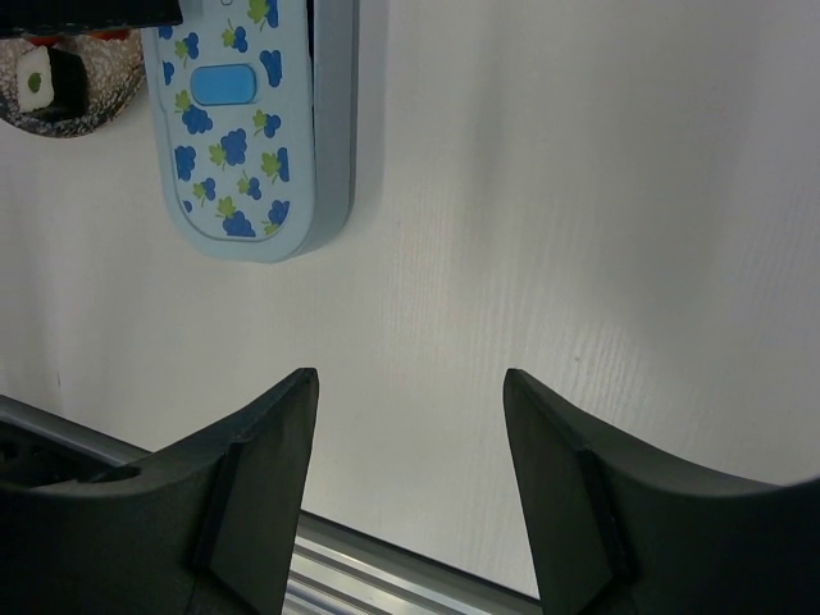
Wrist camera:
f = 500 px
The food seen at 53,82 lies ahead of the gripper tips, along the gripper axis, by 0.253 m.
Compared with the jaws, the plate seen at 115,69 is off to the left.
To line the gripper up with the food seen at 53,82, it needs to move 0.241 m to the left.
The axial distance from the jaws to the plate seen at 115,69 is 0.266 m.
